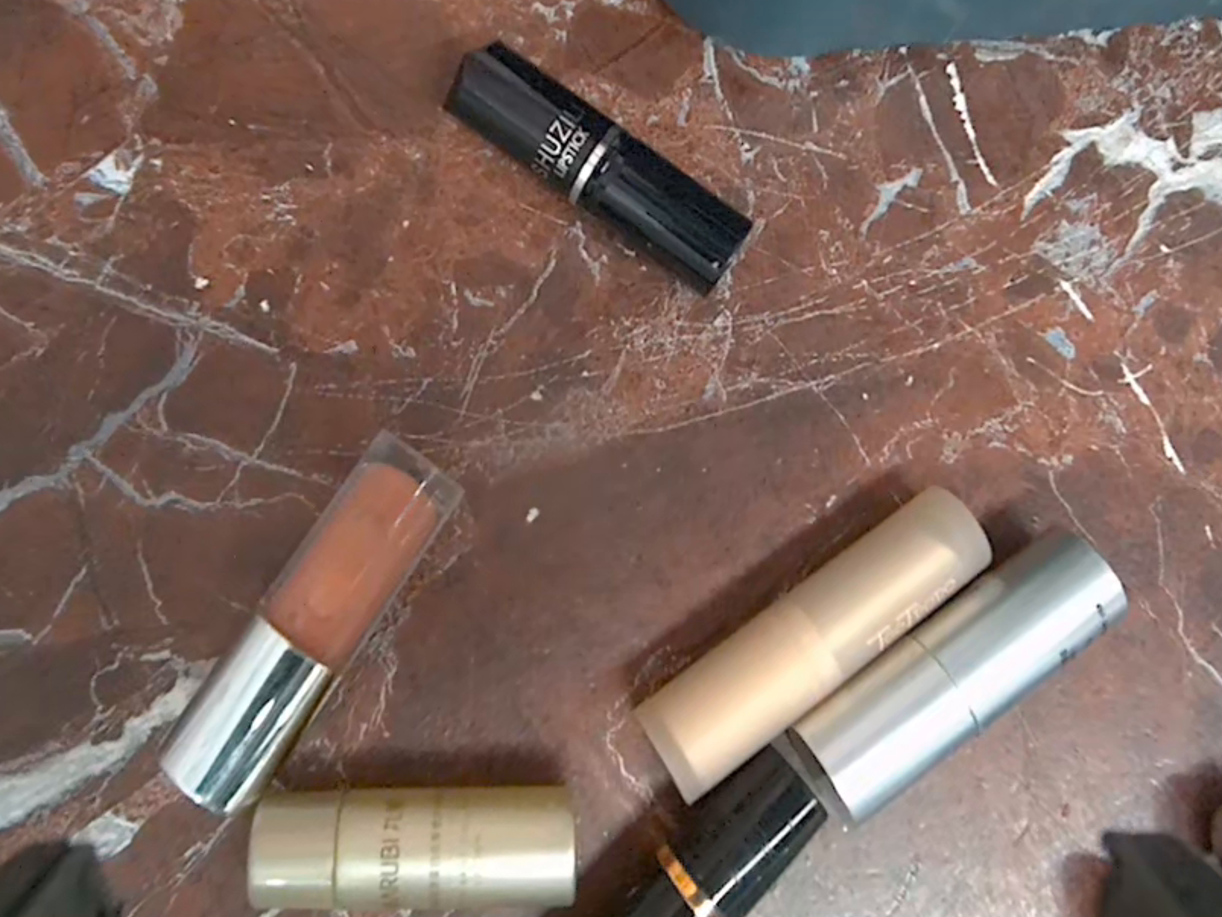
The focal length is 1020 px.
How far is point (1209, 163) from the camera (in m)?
0.264
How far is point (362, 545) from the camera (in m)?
0.210
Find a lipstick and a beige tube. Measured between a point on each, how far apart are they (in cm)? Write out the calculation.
Lipstick: pixel (505, 99), depth ≈ 23.4 cm
Beige tube: pixel (870, 593), depth ≈ 21.9 cm
Gap across the image ≈ 12.9 cm
Depth gap = 23.4 - 21.9 = 1.5 cm
Distance = √(gap across the image² + depth gap²) = √(12.9² + 1.5²) = 13.0 cm
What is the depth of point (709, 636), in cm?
23.1
